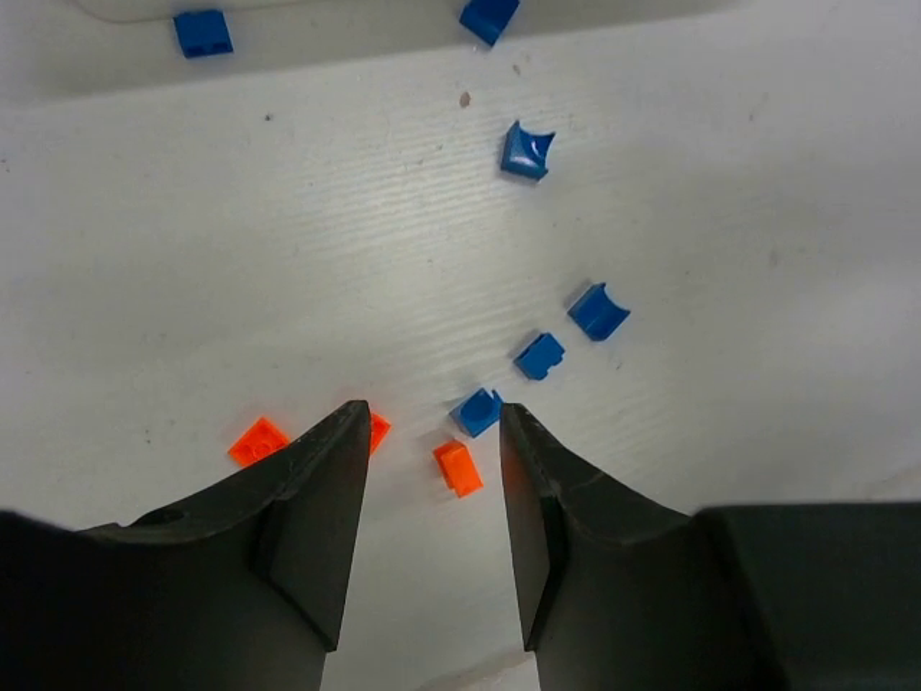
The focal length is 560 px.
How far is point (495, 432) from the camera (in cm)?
20.7
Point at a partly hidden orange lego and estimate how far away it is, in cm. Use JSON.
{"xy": [384, 428], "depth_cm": 19.5}
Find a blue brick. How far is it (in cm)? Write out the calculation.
Pixel: (203, 35)
Endpoints: (177, 37), (227, 29)
Size in the image = √((227 - 177)² + (37 - 29)²) = 51 px
Actual size ≈ 1.6 cm
Depth = focal length × actual size / size in the image = 560 × 1.6 / 51 = 17.6 cm
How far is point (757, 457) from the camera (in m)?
0.23
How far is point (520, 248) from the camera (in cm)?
21.1
